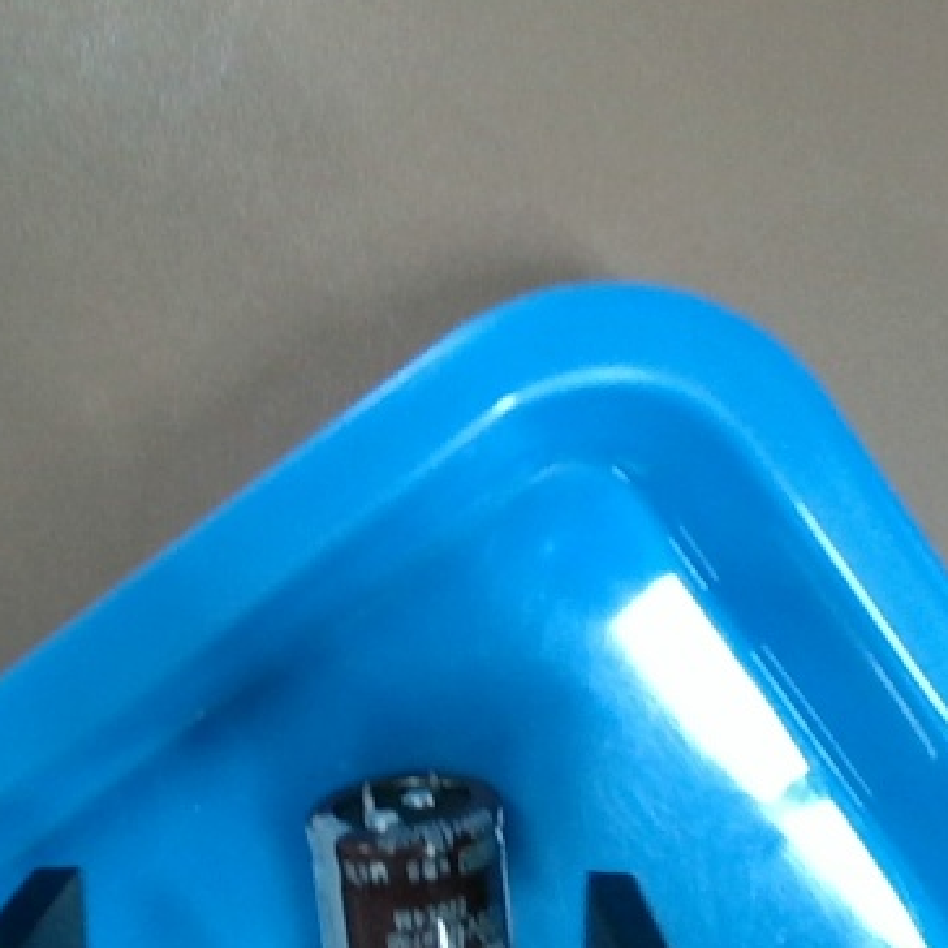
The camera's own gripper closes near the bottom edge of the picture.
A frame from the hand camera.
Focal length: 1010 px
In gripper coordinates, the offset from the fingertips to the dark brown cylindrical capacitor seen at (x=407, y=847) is 12 mm to the right, 23 mm up and 19 mm back.
